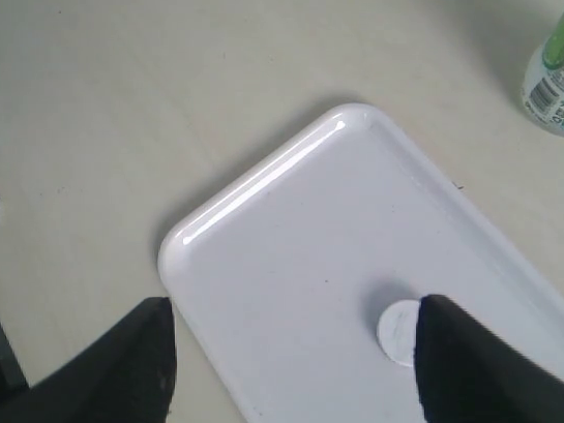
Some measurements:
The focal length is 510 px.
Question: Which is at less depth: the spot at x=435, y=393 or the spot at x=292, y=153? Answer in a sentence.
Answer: Pretty sure it's the spot at x=435, y=393.

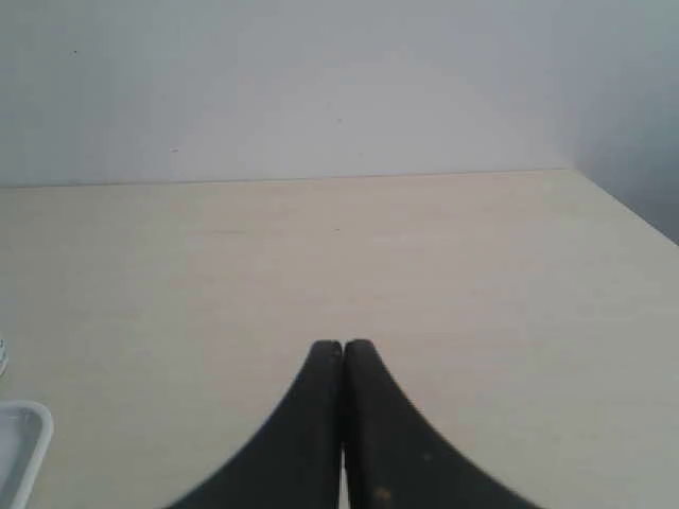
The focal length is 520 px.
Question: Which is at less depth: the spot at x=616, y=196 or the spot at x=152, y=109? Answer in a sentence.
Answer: Pretty sure it's the spot at x=152, y=109.

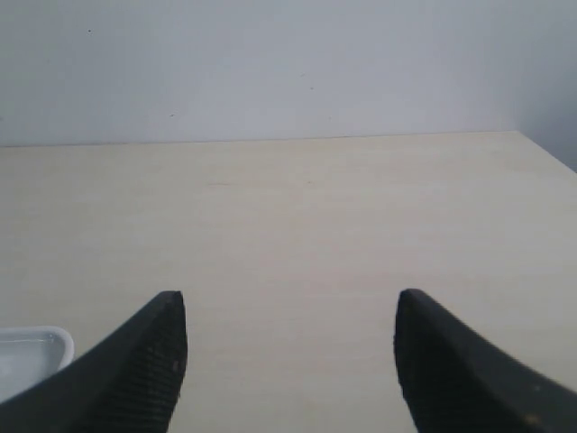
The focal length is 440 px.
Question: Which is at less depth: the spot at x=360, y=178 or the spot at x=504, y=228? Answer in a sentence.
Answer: Pretty sure it's the spot at x=504, y=228.

